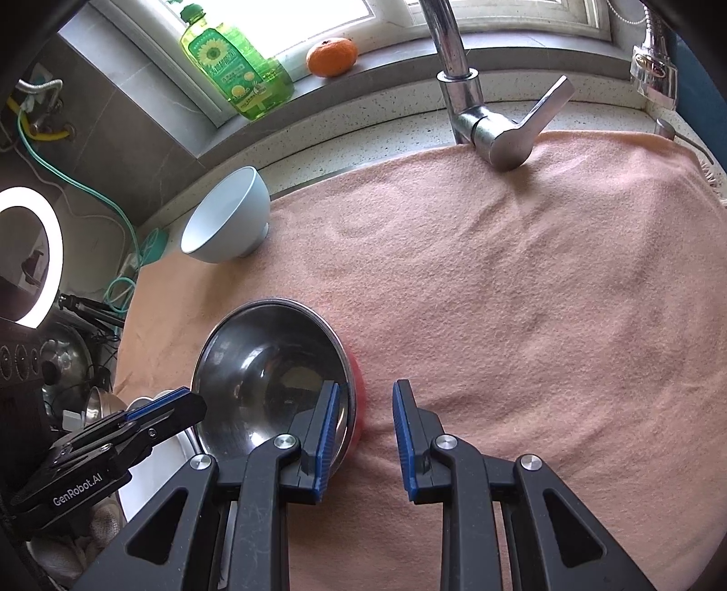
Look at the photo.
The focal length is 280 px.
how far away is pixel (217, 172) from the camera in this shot 41.8 cm
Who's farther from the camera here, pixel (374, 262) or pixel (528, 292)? pixel (374, 262)
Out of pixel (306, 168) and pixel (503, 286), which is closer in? pixel (503, 286)
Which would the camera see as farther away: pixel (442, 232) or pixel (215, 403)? pixel (442, 232)
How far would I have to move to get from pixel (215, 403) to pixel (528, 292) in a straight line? 20.6 cm
